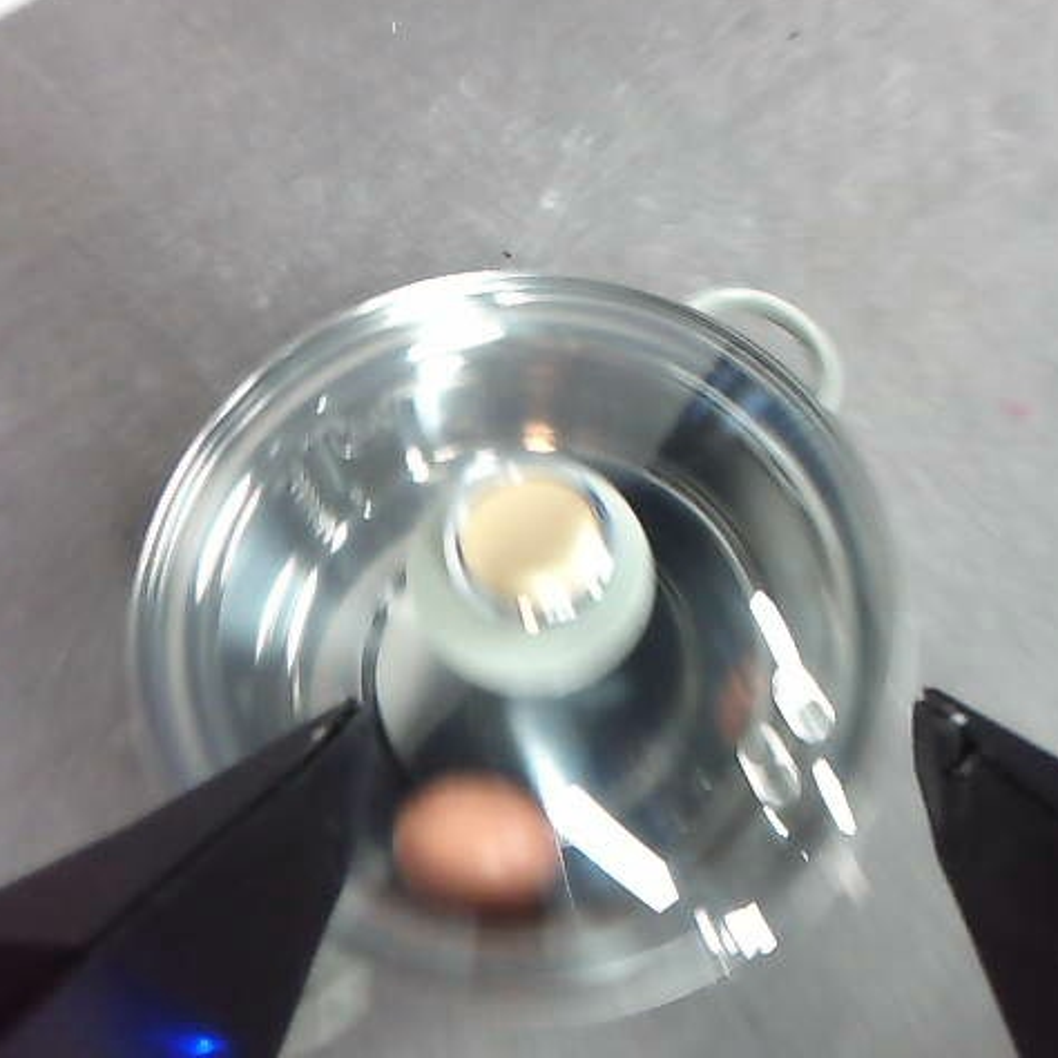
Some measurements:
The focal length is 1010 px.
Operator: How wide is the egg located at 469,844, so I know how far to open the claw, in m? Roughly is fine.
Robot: 0.05
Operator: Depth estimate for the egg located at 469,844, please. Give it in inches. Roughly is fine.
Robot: 13
